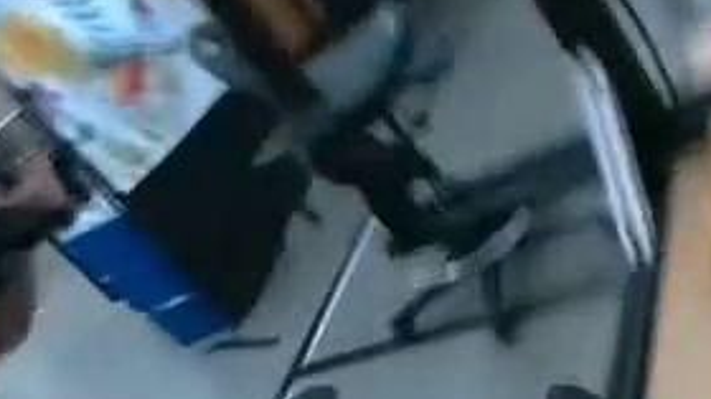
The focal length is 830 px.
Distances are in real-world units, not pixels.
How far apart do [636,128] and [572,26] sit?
98 millimetres

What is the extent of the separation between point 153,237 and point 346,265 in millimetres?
705

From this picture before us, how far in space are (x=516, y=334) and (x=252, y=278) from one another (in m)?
1.526

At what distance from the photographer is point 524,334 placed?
79.97 inches

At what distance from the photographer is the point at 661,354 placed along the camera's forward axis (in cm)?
49.3

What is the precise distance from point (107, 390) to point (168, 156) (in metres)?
1.090

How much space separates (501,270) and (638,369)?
183.1 cm

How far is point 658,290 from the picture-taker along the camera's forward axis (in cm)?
54.0

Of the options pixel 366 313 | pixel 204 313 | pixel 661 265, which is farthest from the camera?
pixel 204 313

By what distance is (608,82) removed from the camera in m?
0.630

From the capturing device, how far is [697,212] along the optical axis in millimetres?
579

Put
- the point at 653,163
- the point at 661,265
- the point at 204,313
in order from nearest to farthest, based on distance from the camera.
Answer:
the point at 661,265
the point at 653,163
the point at 204,313

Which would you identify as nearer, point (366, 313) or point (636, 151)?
point (636, 151)

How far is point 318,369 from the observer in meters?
2.586

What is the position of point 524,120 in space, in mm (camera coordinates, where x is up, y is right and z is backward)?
(254, 559, -2746)

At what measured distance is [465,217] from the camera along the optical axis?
2.602 feet

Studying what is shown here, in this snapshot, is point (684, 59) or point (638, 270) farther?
point (684, 59)

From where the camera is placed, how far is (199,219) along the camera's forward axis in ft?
10.277

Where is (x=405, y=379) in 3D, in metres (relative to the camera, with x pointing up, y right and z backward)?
(-0.498, 0.138, -2.232)

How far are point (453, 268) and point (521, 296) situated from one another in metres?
0.240

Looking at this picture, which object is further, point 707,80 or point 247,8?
point 707,80

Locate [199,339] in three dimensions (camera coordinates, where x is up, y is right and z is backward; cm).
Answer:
(-56.4, -62.5, -328.2)

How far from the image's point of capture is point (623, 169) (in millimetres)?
593
